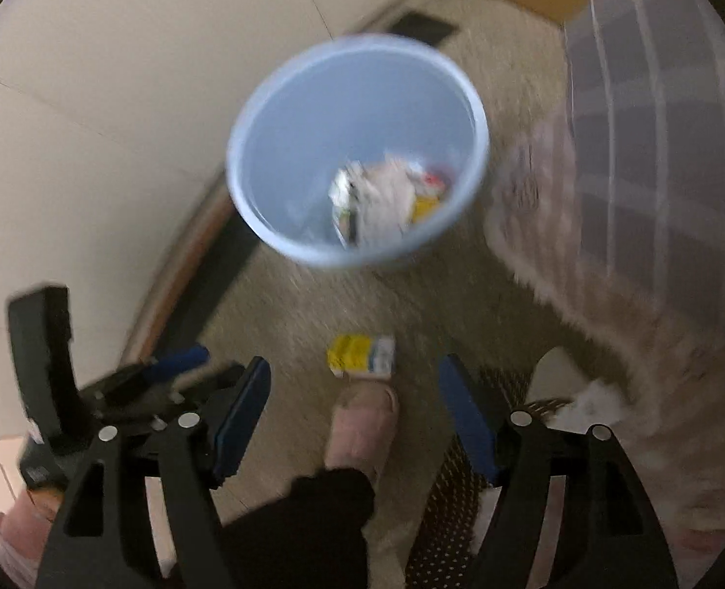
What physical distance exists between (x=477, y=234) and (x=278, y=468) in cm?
57.5

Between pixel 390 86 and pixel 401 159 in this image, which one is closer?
pixel 390 86

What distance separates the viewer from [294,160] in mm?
342

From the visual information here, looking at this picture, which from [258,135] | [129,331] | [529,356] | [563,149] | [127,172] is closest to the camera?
[563,149]

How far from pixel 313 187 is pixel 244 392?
0.37 m

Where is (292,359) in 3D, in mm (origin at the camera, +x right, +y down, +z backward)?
(-125, 118, -524)

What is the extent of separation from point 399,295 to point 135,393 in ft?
1.30

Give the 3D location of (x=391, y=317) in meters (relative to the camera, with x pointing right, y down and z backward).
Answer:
(0.047, 0.037, -0.484)

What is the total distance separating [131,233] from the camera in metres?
0.40

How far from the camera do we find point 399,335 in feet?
1.57

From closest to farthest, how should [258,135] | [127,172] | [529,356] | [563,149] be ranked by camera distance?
[563,149] < [258,135] < [127,172] < [529,356]

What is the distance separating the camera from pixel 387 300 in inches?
19.15

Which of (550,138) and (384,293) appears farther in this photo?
(384,293)

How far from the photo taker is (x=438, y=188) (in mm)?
372

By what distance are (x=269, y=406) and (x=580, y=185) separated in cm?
57.4

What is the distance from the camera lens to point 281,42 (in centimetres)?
35.5

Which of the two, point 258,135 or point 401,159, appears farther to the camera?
point 401,159

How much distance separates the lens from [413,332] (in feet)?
1.56

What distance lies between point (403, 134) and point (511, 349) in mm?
362

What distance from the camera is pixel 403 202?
36.2cm

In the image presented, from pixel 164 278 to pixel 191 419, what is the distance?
60.6cm

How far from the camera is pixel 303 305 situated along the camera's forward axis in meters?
0.52

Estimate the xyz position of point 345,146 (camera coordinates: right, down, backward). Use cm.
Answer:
(-2.3, -20.6, -38.4)
